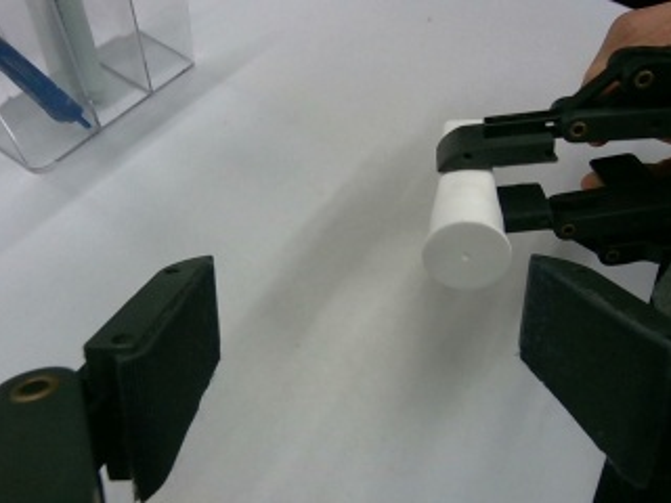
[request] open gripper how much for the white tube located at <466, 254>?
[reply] Around 2.0cm.
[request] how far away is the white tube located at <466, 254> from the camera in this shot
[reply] Around 13.8cm.
